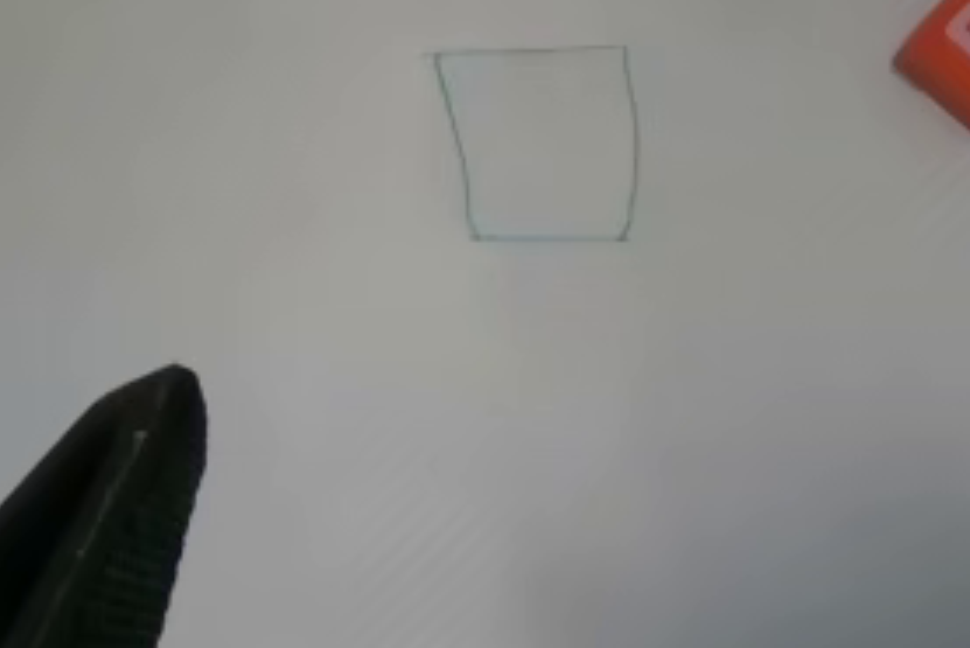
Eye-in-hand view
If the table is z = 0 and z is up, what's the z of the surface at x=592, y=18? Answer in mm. 0
